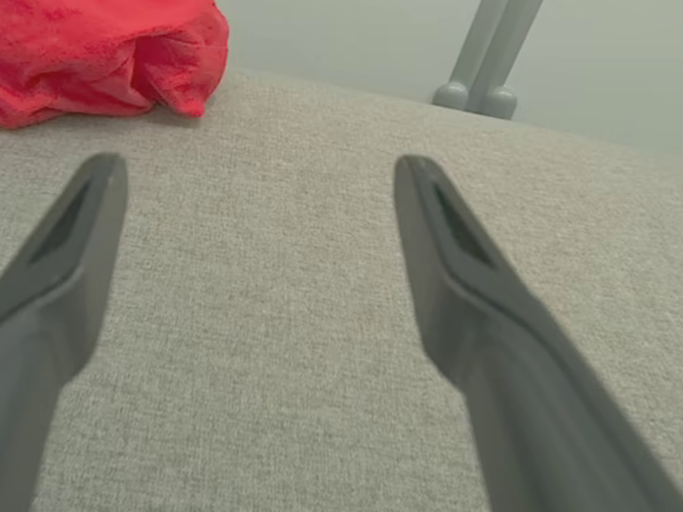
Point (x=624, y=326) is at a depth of thirty-one centimetres.
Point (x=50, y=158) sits twenty-nine centimetres from the camera.
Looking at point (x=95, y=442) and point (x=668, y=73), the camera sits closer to point (x=95, y=442).
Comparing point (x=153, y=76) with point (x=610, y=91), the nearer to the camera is point (x=153, y=76).
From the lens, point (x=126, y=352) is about twenty-three centimetres away.
